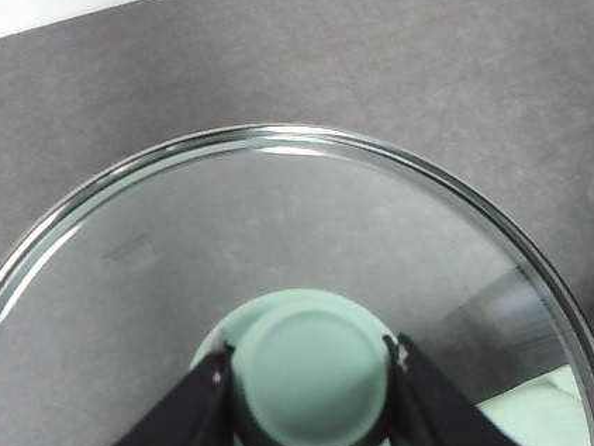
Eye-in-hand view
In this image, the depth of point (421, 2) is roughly 51.1cm.
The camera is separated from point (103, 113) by 45.8cm.
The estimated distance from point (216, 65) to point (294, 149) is 32.3cm.
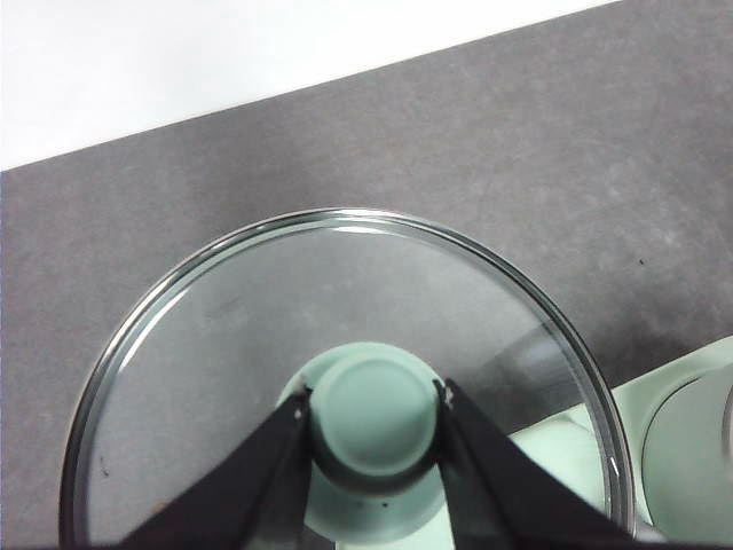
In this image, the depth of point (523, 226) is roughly 46.4cm.
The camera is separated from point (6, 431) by 37.0cm.
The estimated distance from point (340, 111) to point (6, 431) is 38.0cm.
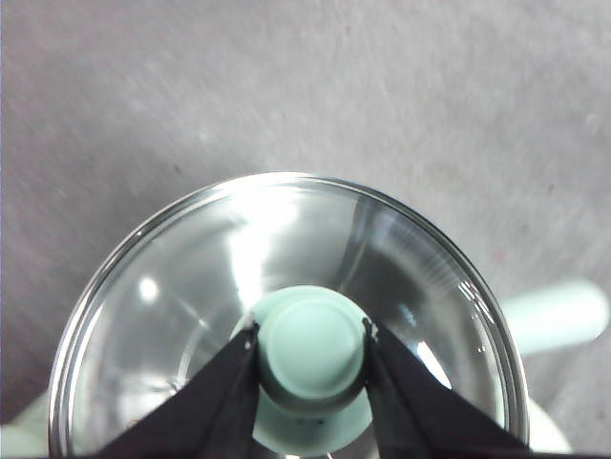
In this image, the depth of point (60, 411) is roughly 13.7cm.
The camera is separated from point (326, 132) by 38.5cm.
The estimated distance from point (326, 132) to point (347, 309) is 29.2cm.
